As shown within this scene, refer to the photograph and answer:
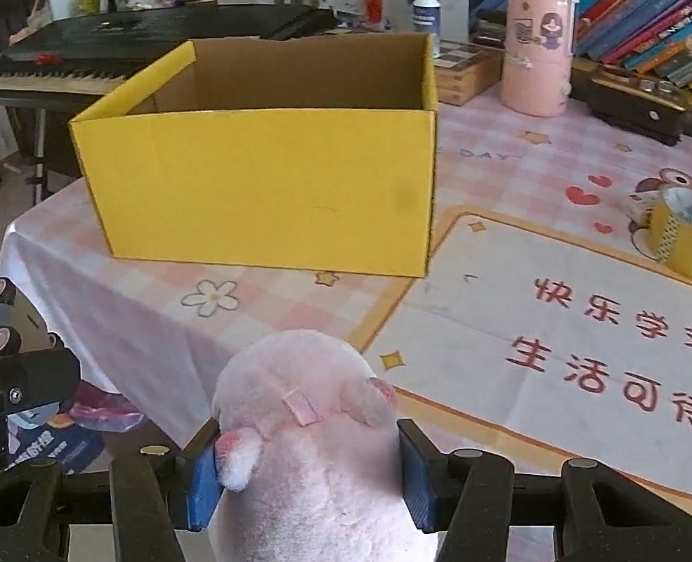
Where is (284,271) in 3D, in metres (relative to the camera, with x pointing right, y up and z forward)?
(-0.042, 0.007, 0.362)

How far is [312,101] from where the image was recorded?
1.627ft

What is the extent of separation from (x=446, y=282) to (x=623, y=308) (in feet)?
0.418

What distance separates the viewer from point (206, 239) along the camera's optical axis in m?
0.358

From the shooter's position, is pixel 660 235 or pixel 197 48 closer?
pixel 660 235

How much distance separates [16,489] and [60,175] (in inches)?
98.82

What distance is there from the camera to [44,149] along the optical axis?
125.4cm

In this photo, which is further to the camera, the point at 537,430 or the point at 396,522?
the point at 537,430

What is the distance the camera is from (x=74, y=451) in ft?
3.196

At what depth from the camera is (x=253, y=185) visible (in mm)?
323

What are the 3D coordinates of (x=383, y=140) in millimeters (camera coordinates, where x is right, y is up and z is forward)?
(22, 80, 292)

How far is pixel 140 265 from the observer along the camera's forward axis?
0.376 m

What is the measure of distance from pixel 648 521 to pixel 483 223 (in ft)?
1.168

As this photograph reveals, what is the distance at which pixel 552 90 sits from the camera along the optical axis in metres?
0.568

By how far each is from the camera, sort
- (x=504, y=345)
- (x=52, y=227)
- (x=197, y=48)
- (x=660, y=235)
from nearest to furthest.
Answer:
(x=504, y=345), (x=660, y=235), (x=52, y=227), (x=197, y=48)

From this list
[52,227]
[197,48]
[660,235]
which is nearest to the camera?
[660,235]

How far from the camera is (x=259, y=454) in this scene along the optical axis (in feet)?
0.364

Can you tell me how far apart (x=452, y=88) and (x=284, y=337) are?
0.548 meters

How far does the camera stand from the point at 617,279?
13.81 inches

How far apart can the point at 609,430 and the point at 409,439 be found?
19.5 centimetres

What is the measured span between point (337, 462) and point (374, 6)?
79.7 centimetres

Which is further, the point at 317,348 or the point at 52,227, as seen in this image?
the point at 52,227

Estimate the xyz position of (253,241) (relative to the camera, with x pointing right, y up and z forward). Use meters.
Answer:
(-0.062, 0.027, 0.352)
